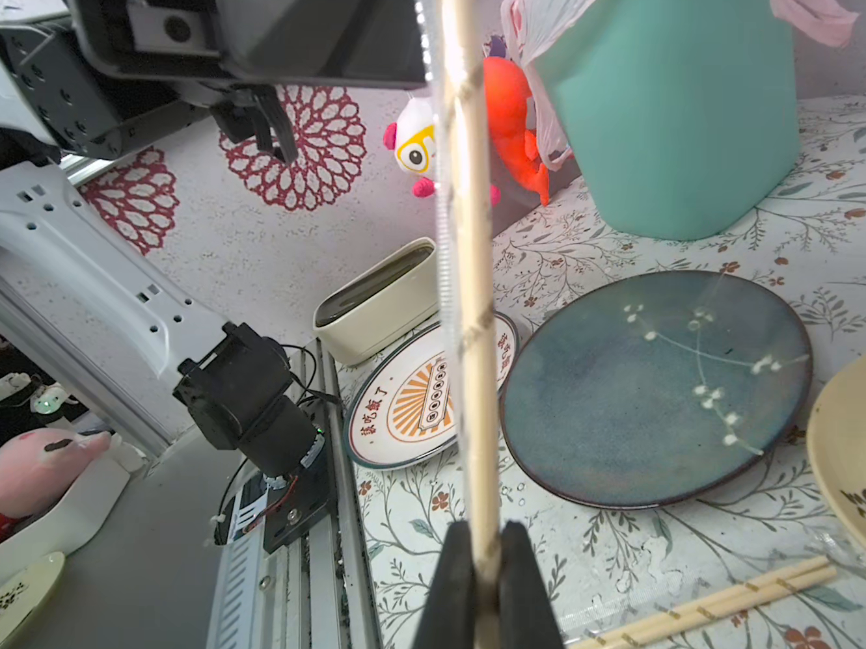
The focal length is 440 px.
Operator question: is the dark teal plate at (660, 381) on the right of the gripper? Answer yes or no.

Yes.

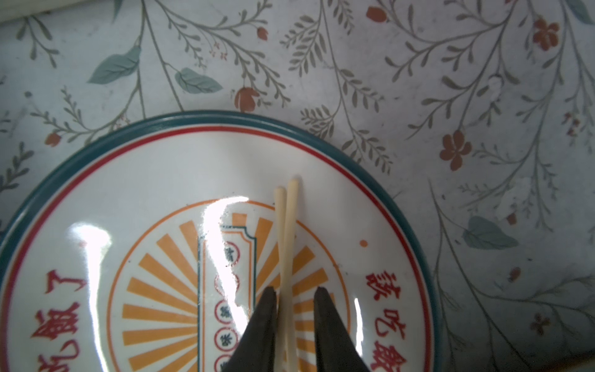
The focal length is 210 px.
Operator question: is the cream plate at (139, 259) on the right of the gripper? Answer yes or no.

No.

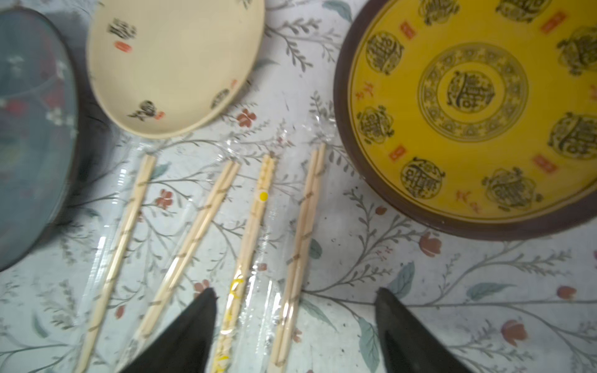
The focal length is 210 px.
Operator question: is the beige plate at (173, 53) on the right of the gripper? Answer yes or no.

No.

